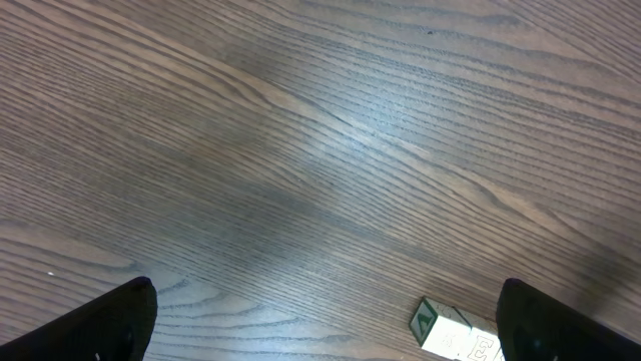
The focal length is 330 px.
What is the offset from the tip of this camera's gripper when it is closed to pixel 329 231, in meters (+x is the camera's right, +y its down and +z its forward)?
(0.006, 0.005, 0.160)

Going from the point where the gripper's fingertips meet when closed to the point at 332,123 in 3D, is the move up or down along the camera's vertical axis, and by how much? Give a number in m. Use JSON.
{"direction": "up", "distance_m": 0.076}

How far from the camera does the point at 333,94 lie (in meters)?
0.239

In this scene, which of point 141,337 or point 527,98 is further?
point 527,98

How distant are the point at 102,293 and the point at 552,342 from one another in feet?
0.931

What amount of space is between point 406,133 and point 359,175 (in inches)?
1.90

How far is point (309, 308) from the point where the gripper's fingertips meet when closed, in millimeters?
182

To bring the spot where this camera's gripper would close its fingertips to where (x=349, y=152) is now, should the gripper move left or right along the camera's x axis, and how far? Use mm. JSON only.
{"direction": "right", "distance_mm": 21}

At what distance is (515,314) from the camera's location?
80 millimetres

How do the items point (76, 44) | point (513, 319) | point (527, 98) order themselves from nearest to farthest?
point (513, 319) < point (76, 44) < point (527, 98)

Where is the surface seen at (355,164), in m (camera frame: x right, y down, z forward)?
(0.025, -0.012, 0.249)

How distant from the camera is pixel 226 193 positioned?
242 mm

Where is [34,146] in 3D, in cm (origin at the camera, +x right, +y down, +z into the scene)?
(-20.1, -2.4, 22.4)

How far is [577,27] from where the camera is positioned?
250mm

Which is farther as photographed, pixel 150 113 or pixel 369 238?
pixel 369 238

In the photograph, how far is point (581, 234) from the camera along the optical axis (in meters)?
0.279

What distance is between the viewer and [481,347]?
0.825 ft

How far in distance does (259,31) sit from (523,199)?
246 millimetres

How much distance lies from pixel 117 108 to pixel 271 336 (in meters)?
0.208

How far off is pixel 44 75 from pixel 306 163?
0.617ft

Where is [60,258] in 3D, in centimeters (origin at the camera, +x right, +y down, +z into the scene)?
(-19.3, 5.7, 23.8)

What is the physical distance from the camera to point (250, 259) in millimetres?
252

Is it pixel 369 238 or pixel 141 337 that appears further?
pixel 369 238

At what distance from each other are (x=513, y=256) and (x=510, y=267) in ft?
0.033

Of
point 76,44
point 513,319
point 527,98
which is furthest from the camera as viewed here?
point 527,98

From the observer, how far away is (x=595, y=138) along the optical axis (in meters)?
0.266

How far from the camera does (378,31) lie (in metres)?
0.236
